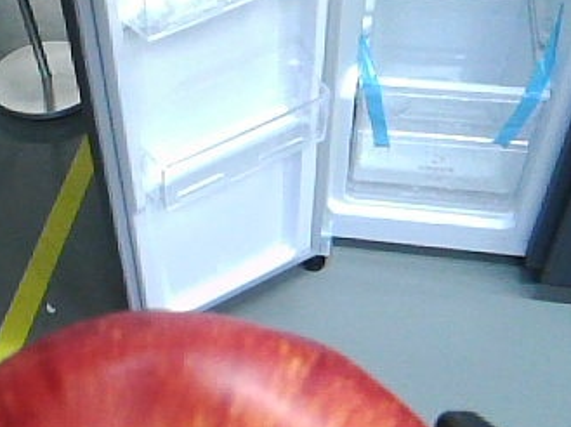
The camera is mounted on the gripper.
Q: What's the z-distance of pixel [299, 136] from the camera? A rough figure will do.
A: 49 in.
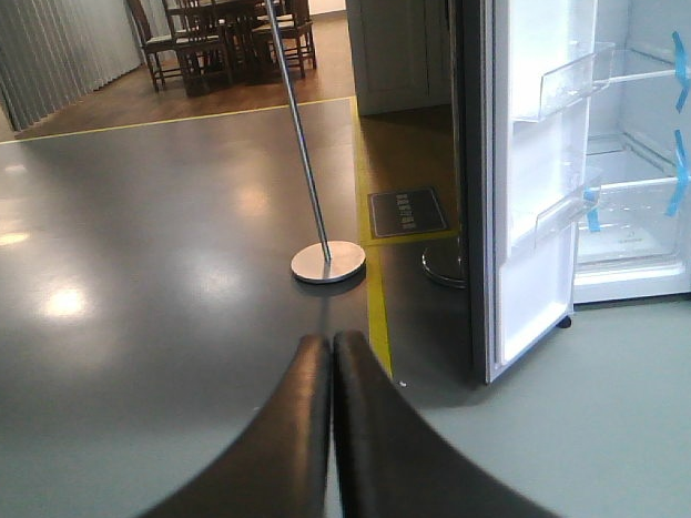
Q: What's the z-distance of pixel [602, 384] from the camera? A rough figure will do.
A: 52 in.
